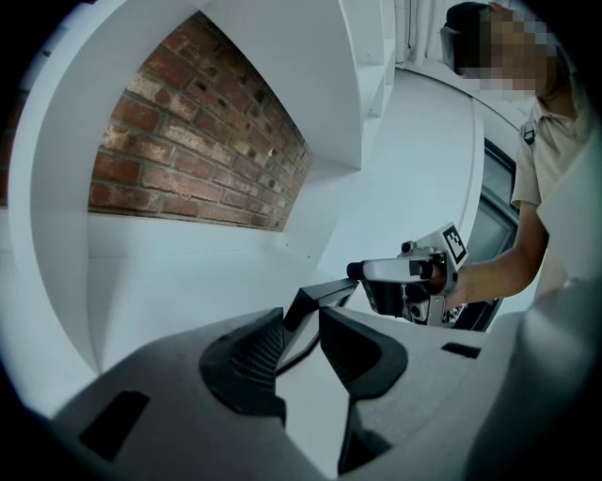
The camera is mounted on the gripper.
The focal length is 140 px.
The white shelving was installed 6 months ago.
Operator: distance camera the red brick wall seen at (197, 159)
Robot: Approx. 29.4 centimeters.
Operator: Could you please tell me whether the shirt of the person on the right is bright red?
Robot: No, the shirt is a pale cream or beige colour.
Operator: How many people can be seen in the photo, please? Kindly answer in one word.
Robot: One
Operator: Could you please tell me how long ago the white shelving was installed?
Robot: The white shelving was installed 6 months ago.
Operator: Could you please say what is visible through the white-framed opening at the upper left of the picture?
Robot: A reddish-brown brick wall
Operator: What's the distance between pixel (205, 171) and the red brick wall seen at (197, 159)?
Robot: Approx. 4.4 centimeters.
